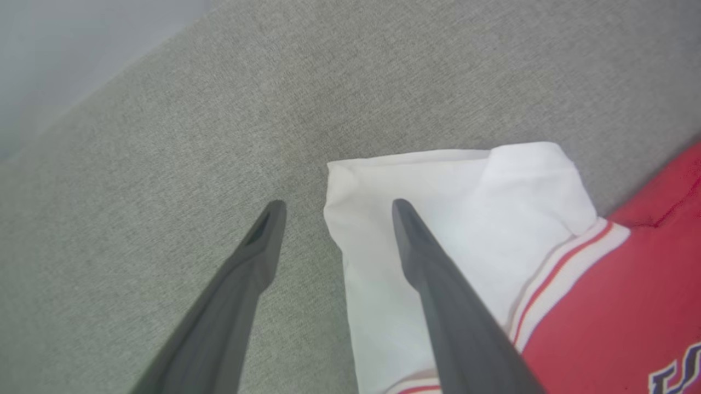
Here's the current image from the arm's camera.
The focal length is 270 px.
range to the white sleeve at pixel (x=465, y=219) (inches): 5.5
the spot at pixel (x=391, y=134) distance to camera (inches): 5.8
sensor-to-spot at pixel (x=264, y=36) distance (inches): 6.3
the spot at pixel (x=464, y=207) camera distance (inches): 5.5
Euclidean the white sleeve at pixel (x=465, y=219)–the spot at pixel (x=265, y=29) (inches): 6.4
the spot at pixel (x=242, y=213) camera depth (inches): 5.8
